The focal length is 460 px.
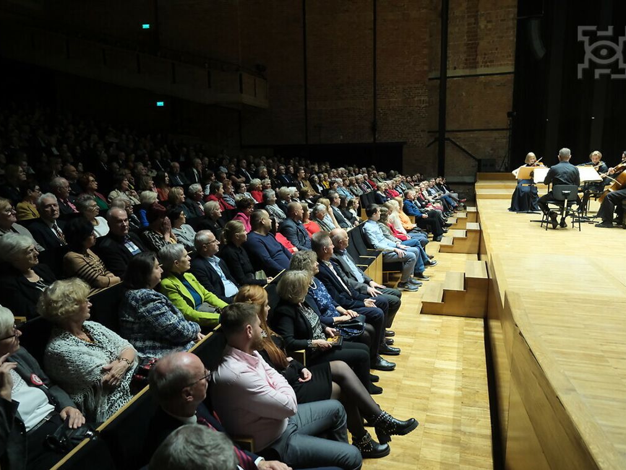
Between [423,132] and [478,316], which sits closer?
[478,316]

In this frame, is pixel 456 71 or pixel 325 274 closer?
pixel 325 274

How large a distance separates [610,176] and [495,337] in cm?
515

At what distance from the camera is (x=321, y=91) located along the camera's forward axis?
1384cm

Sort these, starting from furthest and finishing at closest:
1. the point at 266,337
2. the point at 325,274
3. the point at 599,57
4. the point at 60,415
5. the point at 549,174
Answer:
1. the point at 599,57
2. the point at 549,174
3. the point at 325,274
4. the point at 266,337
5. the point at 60,415

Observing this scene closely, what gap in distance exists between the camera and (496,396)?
3026 mm

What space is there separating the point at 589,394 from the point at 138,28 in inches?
611

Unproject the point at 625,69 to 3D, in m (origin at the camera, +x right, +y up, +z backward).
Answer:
(8.06, 4.27, -11.80)

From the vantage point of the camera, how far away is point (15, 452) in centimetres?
143

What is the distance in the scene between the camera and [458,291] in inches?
181

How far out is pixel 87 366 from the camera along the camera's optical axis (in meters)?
1.90

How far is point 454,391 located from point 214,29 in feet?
43.9

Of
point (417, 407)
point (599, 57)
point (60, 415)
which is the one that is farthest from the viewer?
point (599, 57)

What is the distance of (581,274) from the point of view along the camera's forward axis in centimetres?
350

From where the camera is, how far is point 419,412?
9.29 feet

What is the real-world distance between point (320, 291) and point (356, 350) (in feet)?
1.85

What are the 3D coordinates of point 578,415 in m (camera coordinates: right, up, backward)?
(0.76, -0.51, -1.30)

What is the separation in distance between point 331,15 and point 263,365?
1335 centimetres

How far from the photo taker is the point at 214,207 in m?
4.70

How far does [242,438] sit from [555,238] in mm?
4622

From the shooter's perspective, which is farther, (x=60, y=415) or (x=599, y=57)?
(x=599, y=57)

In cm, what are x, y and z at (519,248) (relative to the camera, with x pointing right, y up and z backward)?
(212, -13, -469)

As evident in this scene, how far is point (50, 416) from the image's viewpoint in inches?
68.6
